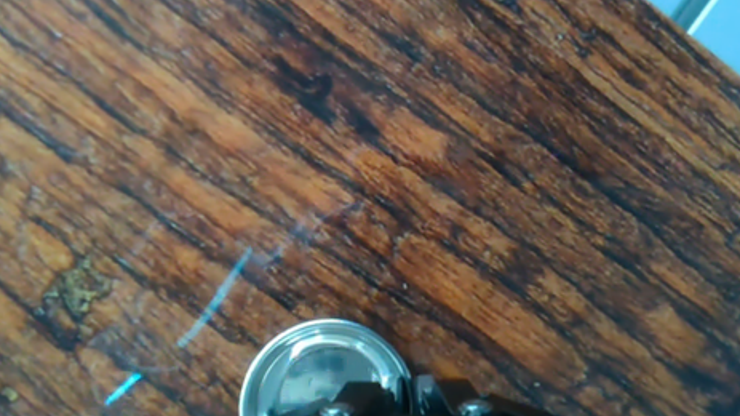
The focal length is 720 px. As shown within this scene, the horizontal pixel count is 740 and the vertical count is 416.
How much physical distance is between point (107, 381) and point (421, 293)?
122 mm

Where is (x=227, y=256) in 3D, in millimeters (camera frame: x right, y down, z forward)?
(-54, 18, 279)

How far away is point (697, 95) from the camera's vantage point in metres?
0.27

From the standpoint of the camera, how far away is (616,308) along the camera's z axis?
0.28 m

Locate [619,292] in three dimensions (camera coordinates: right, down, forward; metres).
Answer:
(0.098, 0.033, 0.279)

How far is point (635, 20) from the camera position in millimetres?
271

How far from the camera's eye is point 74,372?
0.28 m

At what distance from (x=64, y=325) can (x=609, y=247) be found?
0.687 feet

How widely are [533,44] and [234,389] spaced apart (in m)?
0.17

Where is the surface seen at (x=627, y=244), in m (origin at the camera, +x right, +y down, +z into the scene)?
(0.101, 0.014, 0.278)

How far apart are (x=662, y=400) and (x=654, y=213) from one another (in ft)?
0.25

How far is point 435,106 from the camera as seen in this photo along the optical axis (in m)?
0.28

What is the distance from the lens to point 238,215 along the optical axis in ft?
0.91

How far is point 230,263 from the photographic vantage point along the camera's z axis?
10.98 inches

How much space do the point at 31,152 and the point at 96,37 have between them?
0.160ft

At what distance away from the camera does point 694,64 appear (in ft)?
0.89

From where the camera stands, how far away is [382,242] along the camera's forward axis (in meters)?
0.28
